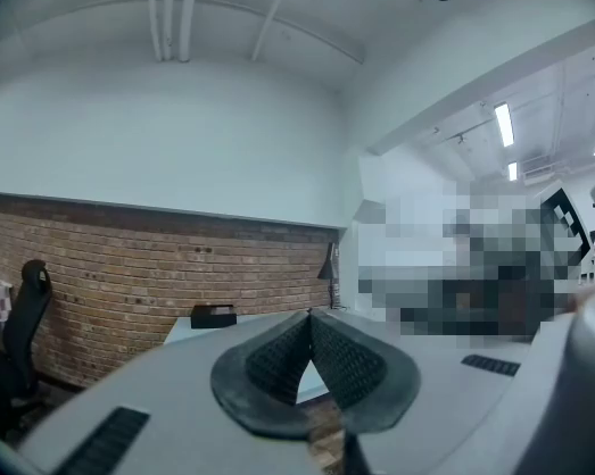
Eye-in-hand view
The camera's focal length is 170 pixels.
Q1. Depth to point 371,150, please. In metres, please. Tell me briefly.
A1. Point 371,150 has a depth from the camera of 1.37 meters.

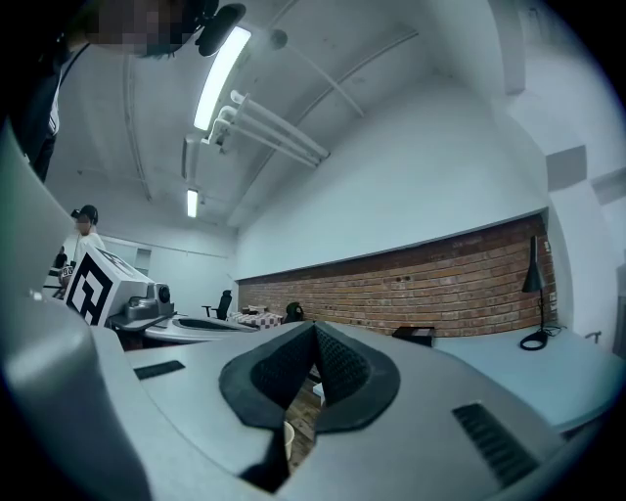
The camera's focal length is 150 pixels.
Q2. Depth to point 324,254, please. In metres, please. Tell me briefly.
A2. Point 324,254 has a depth from the camera of 1.50 meters.

